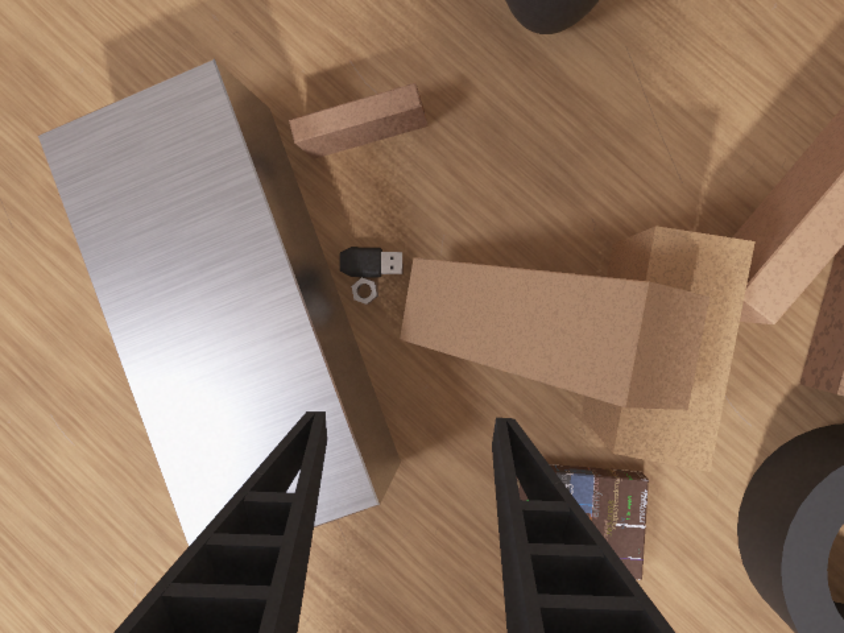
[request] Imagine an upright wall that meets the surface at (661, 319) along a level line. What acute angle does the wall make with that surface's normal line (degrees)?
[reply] 42 deg.
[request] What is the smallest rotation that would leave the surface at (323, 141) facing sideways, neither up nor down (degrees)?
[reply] 1 deg.
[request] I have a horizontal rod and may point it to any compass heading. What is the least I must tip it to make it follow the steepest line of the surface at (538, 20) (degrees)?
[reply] 82 deg.
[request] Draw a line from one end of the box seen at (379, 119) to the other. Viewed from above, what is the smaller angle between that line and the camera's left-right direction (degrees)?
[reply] 14 deg.
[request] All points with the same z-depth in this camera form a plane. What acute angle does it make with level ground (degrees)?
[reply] 6 deg.
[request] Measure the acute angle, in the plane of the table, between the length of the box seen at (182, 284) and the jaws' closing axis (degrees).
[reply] 67 deg.
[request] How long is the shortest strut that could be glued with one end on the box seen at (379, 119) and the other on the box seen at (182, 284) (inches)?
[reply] 0.5 in.
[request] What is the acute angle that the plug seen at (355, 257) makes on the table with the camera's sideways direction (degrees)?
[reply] 2 deg.
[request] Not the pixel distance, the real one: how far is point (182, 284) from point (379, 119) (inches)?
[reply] 4.8 in.
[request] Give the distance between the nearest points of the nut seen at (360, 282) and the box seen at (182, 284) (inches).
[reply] 0.3 in.
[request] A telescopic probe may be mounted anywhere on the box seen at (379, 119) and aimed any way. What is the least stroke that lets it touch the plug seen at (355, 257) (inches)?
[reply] 2.1 in.
